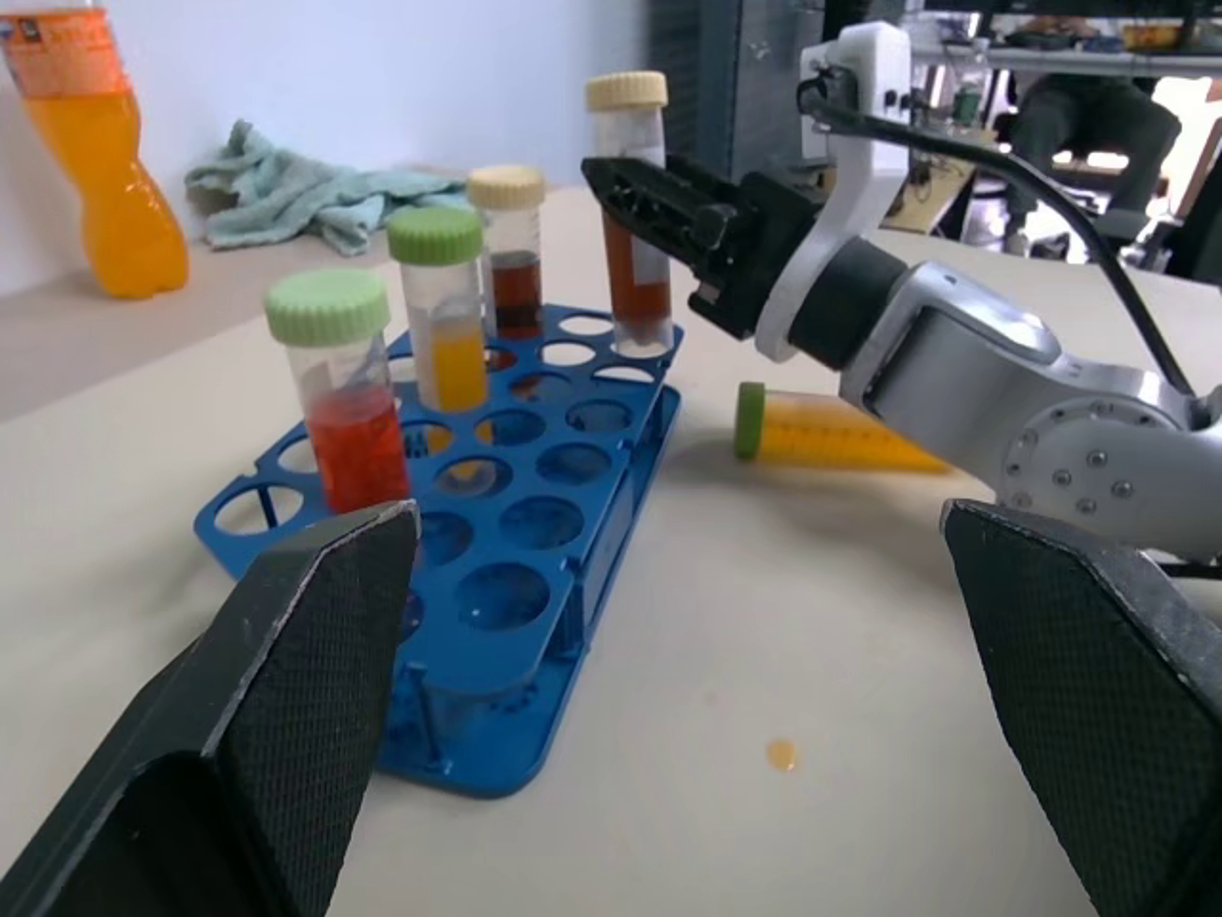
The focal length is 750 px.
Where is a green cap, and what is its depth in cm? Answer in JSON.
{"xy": [333, 306], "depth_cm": 20.6}
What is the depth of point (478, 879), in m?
0.191
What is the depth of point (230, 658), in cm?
6.2
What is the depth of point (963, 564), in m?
0.096
